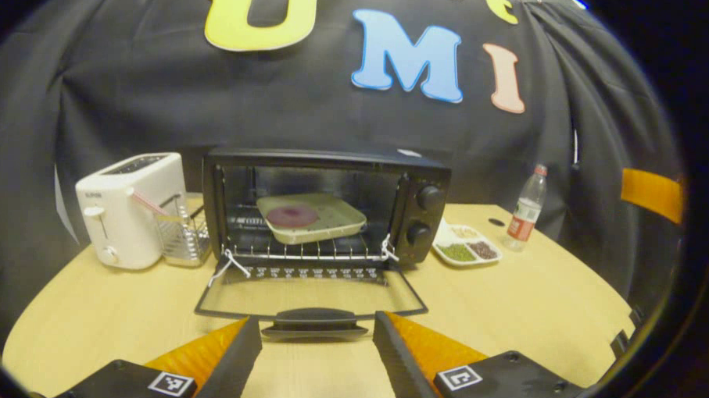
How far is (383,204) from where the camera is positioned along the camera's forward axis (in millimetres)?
410

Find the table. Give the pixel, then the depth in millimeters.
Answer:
[120, 313], 189 millimeters

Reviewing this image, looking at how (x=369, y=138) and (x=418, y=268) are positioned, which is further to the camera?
(x=369, y=138)

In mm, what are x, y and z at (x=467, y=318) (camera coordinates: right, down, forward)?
(175, 191, 302)

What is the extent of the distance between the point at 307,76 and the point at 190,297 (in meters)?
0.61

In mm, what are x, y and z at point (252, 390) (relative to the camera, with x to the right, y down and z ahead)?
(-88, 214, 158)

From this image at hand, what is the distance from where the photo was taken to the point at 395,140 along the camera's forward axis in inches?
26.97

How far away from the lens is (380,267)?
15.95 inches

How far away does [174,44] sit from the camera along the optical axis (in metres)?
0.41

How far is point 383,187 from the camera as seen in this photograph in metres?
0.41

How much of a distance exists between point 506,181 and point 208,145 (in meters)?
1.01

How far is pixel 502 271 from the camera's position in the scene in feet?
1.39

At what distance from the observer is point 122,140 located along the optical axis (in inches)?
17.83

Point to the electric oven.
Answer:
[325,207]

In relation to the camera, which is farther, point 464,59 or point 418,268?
point 464,59

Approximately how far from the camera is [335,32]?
54.4 cm

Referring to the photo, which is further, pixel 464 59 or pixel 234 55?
pixel 464 59

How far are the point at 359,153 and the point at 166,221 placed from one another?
319 millimetres

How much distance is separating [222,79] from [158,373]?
0.68 metres
